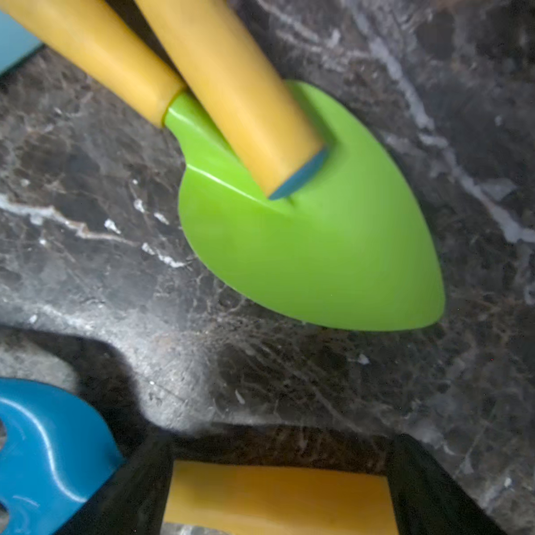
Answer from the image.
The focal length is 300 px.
Operator: The yellow handle seen at [79, 26] is on the left or the right of the end effector?
1: right 2: left
Robot: 2: left
Operator: If the end effector travels 2.4 cm straight along where it's pointed, does it stop short of the yellow handle seen at [79, 26]?
1: No 2: Yes
Robot: 2: Yes
Operator: In the gripper's own coordinates, how far up or down is the yellow handle seen at [79, 26] from its approach axis?
1: up by 11.0 cm 2: down by 11.0 cm
Robot: 1: up by 11.0 cm
